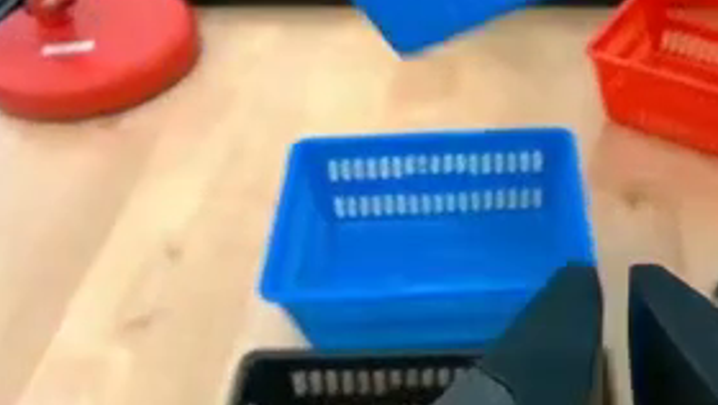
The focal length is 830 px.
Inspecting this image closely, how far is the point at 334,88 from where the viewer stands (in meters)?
0.594

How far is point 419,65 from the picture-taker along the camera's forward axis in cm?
60.3

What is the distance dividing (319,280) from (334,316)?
0.064 m

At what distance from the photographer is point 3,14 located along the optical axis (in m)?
0.673

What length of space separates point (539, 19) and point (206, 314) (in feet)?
1.109

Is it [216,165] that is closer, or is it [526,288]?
[526,288]

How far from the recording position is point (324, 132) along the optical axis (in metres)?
0.561

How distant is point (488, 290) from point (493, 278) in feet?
0.234

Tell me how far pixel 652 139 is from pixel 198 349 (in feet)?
0.967

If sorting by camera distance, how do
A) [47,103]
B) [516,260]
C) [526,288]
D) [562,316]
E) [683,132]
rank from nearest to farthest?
[562,316]
[526,288]
[516,260]
[683,132]
[47,103]

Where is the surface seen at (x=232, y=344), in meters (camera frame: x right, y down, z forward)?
(-0.061, 0.071, 0.444)

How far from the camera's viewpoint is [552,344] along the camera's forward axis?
3.05 inches

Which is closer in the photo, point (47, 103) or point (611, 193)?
point (611, 193)

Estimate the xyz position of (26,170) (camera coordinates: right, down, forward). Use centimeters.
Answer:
(-20.3, -2.1, 57.3)

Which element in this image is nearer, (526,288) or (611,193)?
(526,288)

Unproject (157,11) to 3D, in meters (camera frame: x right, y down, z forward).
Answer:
(-0.143, -0.141, 0.646)

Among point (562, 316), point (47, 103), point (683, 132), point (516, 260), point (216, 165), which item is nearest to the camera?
point (562, 316)

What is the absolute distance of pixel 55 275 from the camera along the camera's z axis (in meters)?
0.499

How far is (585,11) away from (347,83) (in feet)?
0.649

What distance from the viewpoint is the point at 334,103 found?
58.1cm

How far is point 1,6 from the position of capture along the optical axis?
0.675 m

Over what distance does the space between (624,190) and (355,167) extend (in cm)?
16.0

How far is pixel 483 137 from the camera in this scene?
45.0 centimetres
